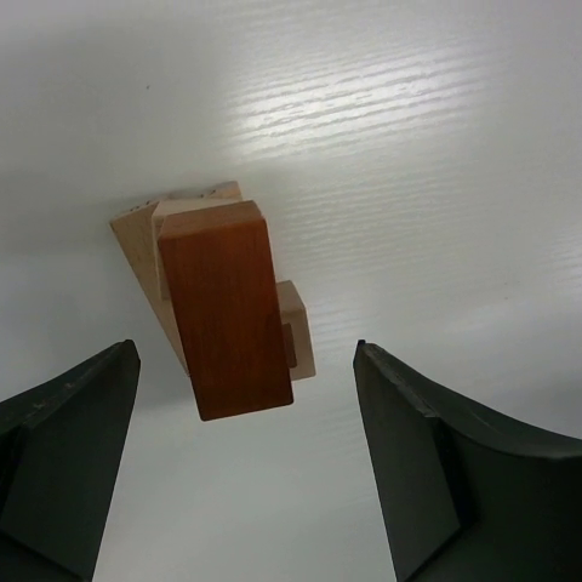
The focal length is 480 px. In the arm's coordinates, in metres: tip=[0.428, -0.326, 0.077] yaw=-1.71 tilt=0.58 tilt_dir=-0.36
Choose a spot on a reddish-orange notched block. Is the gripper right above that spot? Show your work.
Reddish-orange notched block: pixel (216, 251)
Where the gripper would land: (243, 350)
Gap right in the image ~ -0.008 m
Gap up in the image ~ 0.033 m
Image right, in the arm's axes = (cos(yaw), sin(yaw)) = (cos(-1.71), sin(-1.71)) = (-0.139, -0.990)
Image up, in the arm's axes = (-sin(yaw), cos(yaw)) = (0.990, -0.139)
Move = gap right * image right + gap up * image up = -0.008 * (-0.139, -0.990) + 0.033 * (0.990, -0.139) = (0.034, 0.003) m
Goal = tip + move = (0.428, -0.326) + (0.034, 0.003) = (0.462, -0.323) m
Distance to move = sqrt(0.034**2 + 0.003**2) = 0.034 m
Lined up (within 0.02 m)? 0.034 >= 0.02, so no
